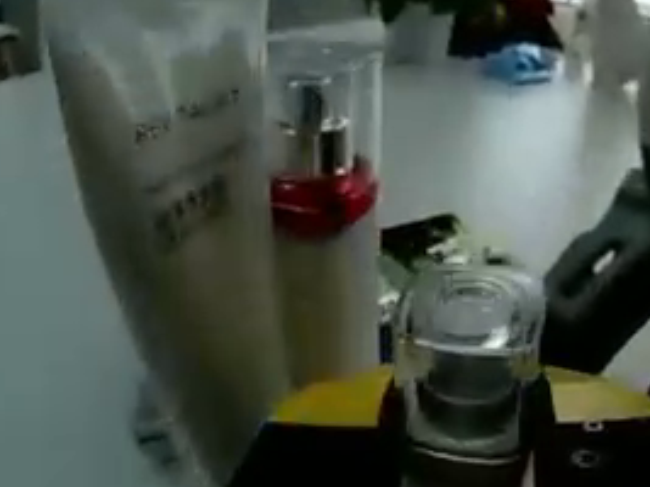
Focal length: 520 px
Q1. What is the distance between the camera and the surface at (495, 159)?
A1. 511 mm

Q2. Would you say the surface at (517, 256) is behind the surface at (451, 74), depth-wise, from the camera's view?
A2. no

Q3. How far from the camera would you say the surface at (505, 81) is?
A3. 851 mm

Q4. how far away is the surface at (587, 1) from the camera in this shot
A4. 759 mm

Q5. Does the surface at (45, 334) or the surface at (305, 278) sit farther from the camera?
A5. the surface at (45, 334)

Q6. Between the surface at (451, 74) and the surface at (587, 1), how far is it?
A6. 291 mm

